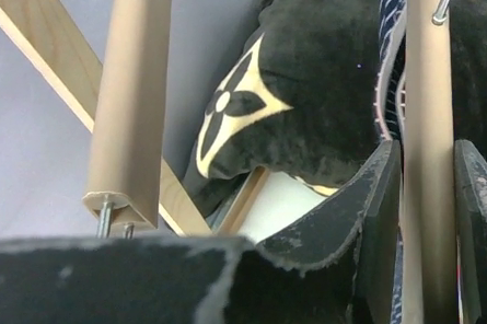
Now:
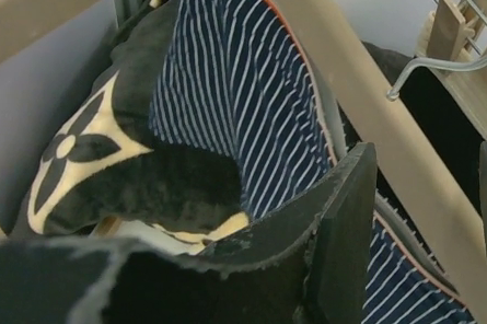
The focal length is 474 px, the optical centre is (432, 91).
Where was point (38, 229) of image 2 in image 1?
[204, 173]
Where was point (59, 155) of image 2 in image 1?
[218, 109]
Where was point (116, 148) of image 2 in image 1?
[262, 104]
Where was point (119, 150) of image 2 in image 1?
[265, 106]
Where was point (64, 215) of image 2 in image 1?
[223, 162]
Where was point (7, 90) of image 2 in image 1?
[177, 50]
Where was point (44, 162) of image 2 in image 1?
[207, 115]
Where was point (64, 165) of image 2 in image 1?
[221, 118]
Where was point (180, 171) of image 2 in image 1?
[316, 128]
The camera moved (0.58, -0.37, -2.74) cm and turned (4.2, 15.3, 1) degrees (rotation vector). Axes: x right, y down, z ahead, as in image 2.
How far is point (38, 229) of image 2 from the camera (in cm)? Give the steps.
Match in image 1: (204, 173)
Lens distortion: too large to triangulate
Estimated depth ~ 45.1 cm
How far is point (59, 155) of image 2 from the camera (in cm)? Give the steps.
Match in image 1: (218, 109)
Lens distortion: too large to triangulate
Estimated depth ~ 45.5 cm
